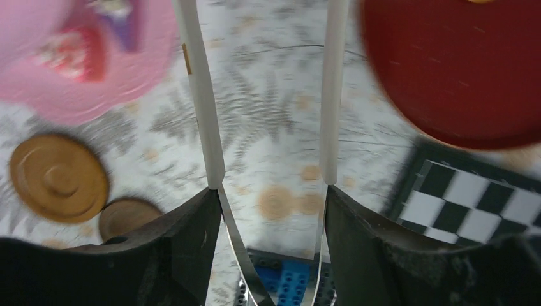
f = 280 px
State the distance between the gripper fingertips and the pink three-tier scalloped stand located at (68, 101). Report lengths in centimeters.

26.0 centimeters.

